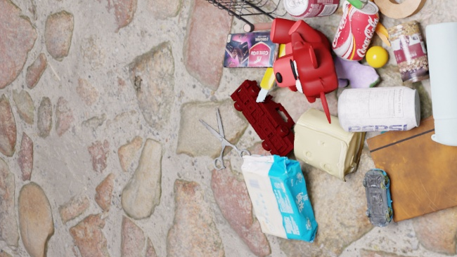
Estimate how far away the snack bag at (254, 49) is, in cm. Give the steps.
Edges: (224, 50), (278, 49)
Physical size ≈ 10.9 cm
Apparent size = sqrt((278 - 224)^2 + (50 - 49)^2) = 54 px
Focal length ≈ 650 px
Distance = focal length * physical size / apparent size = 650 * 10.9 / 54 = 131.2 cm
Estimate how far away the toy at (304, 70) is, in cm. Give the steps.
Edges: (274, 19), (328, 122)
Physical size ≈ 21.3 cm
Apparent size = sqrt((328 - 274)^2 + (122 - 19)^2) = 116 px
Distance = focal length * physical size / apparent size = 650 * 21.3 / 116 = 119.4 cm
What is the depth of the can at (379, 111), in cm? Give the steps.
Edges: (337, 111), (420, 107)
Physical size ≈ 14.8 cm
Apparent size = sqrt((420 - 337)^2 + (111 - 107)^2) = 83 px
Distance = focal length * physical size / apparent size = 650 * 14.8 / 83 = 115.9 cm
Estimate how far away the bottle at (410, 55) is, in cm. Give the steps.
Edges: (402, 22), (417, 82)
Physical size ≈ 10.8 cm
Apparent size = sqrt((417 - 402)^2 + (82 - 22)^2) = 62 px
Distance = focal length * physical size / apparent size = 650 * 10.8 / 62 = 113.2 cm
